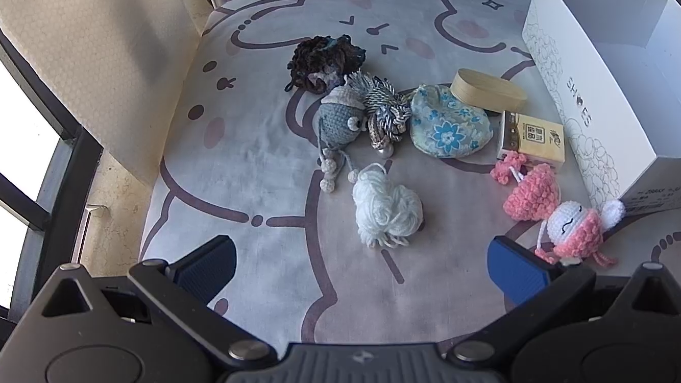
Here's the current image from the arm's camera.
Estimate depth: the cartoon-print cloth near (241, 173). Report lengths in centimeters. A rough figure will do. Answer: That's 40 cm.
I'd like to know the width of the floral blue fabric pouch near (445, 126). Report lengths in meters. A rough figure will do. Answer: About 0.08 m across.
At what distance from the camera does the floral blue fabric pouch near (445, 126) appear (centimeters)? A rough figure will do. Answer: Approximately 38 cm.
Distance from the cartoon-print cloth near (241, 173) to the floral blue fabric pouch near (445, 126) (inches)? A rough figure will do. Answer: approx 9 in
